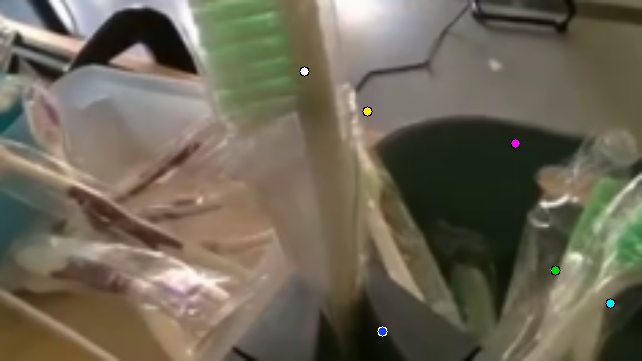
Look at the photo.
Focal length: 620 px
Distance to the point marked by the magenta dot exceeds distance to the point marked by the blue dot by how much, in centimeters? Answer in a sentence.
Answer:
The front-to-back separation from the point marked by the blue dot back to the point marked by the magenta dot is 11.7 cm.
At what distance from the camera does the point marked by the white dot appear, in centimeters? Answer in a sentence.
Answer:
The point marked by the white dot appears at a camera distance of 8.3 cm.
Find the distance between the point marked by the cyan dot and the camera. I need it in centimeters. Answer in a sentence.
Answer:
The point marked by the cyan dot lies at roughly 15.6 cm from the camera.
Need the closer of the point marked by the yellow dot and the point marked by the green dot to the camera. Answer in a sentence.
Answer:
When the point marked by the yellow dot and the point marked by the green dot are compared by distance to the camera, the closer is the point marked by the green dot.
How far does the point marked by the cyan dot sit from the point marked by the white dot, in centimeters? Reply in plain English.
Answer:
Straight-line distance, the point marked by the white dot to the point marked by the cyan dot: 11.3 cm.
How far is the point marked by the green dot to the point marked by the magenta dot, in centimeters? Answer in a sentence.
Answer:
The distance from the point marked by the green dot to the point marked by the magenta dot is 4.7 cm.
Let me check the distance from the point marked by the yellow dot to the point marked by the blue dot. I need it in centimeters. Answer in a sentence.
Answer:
The point marked by the yellow dot and the point marked by the blue dot are 158.5 cm apart.
